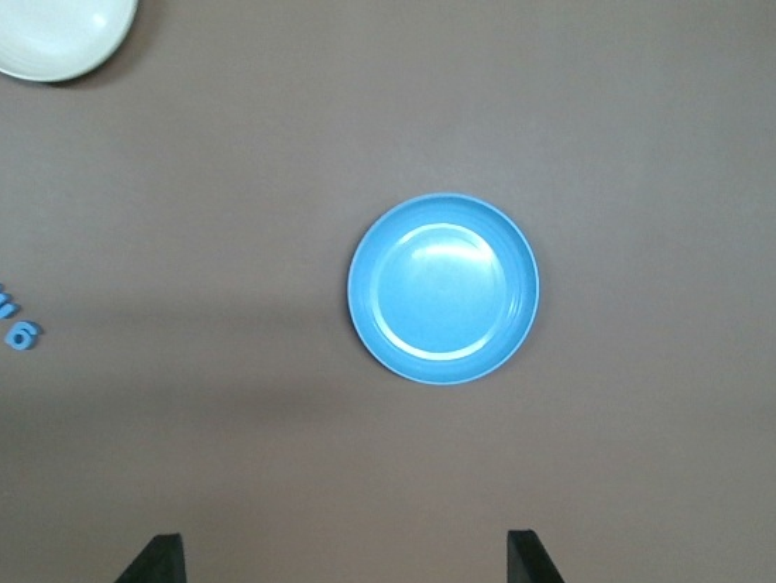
Tell me the horizontal and vertical moves to align the end effector with the blue plate at pixel (x=443, y=288).
right by 78mm; up by 66mm
What is the projected distance from the fingertips to the blue plate at pixel (x=443, y=288) along the approach direction?
approx. 429mm
